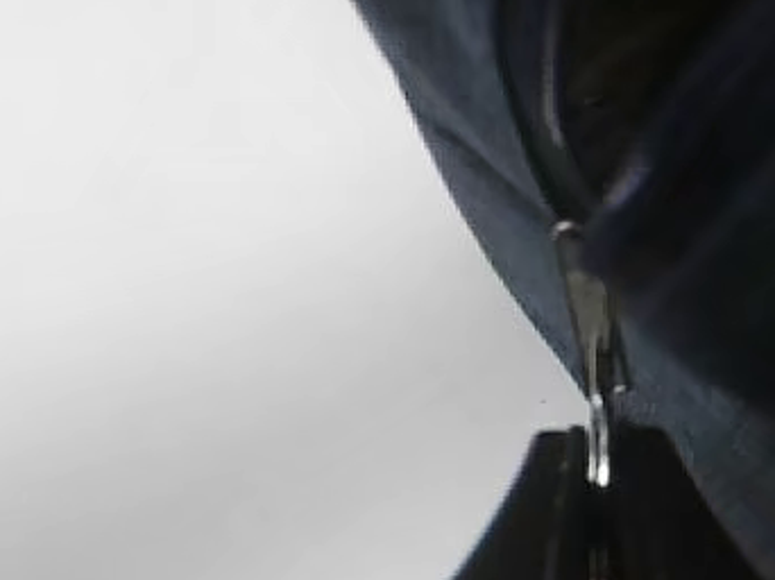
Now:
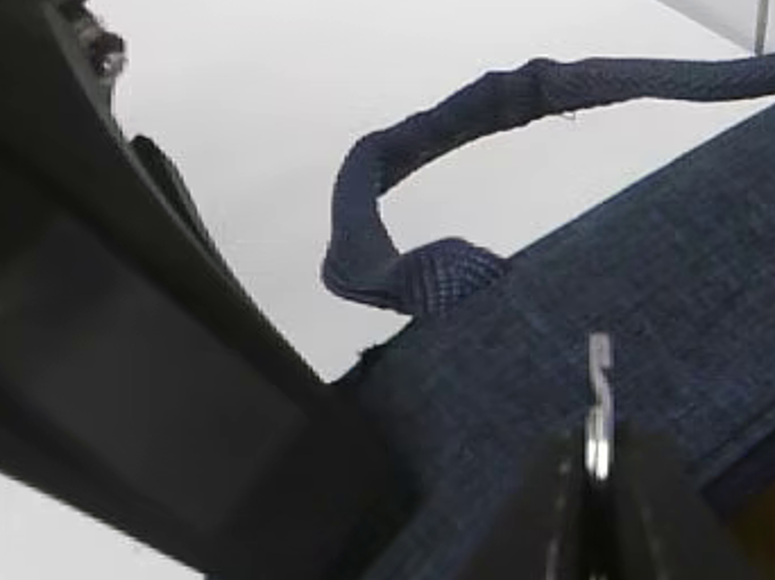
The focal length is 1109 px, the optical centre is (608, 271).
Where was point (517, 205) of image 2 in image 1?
out of view
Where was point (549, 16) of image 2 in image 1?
out of view
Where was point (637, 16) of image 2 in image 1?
out of view
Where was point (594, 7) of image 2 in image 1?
out of view
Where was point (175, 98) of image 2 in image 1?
out of view
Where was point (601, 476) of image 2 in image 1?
on the gripper
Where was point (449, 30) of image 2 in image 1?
out of view
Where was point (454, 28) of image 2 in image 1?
out of view
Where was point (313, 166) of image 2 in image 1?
out of view
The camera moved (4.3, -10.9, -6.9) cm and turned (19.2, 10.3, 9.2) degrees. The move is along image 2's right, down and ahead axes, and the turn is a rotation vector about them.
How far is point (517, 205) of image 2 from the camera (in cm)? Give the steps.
In image 1: out of view, so can't triangulate
Depth by eye ≈ 50.4 cm
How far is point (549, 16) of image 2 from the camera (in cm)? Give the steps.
In image 1: out of view, so can't triangulate
Depth by eye ≈ 61.3 cm
